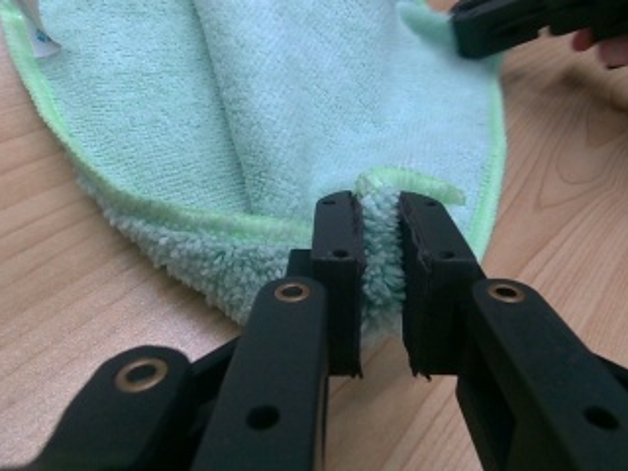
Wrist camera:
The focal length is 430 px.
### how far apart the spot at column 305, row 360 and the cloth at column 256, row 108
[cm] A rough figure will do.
11 centimetres

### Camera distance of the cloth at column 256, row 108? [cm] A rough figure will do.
14 centimetres

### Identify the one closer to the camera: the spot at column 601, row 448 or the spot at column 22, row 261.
The spot at column 601, row 448

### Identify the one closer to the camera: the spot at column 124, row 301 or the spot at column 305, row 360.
The spot at column 305, row 360

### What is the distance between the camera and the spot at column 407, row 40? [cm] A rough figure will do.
22 centimetres

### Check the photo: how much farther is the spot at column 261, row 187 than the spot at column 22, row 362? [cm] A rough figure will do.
3 centimetres

